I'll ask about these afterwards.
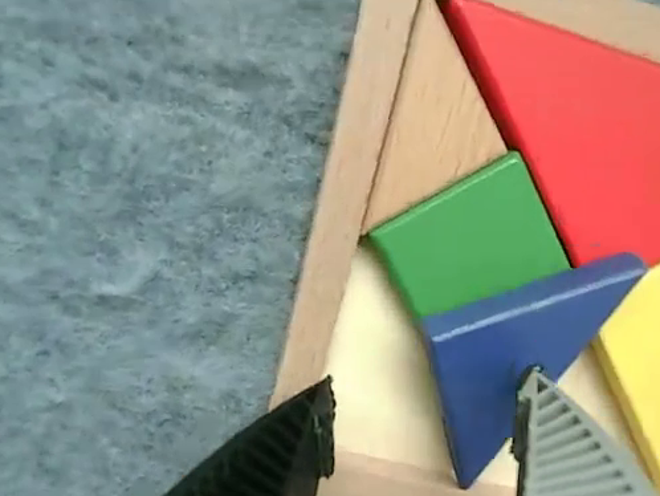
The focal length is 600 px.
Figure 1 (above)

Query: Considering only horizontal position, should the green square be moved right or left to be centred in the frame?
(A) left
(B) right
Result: (A) left
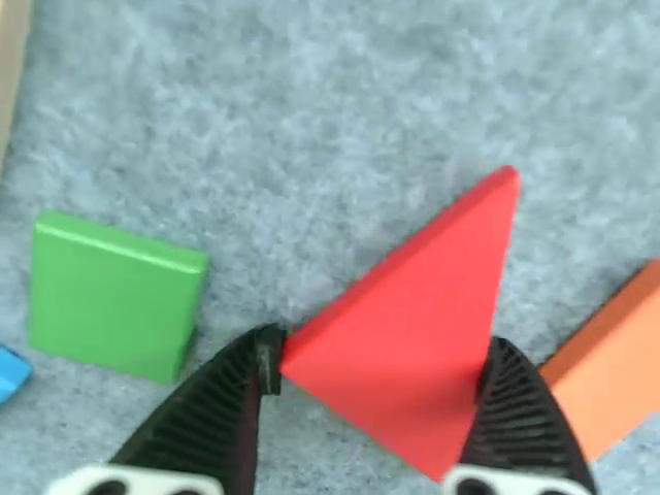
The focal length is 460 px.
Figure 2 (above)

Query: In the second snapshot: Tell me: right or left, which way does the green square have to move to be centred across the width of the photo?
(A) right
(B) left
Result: (A) right
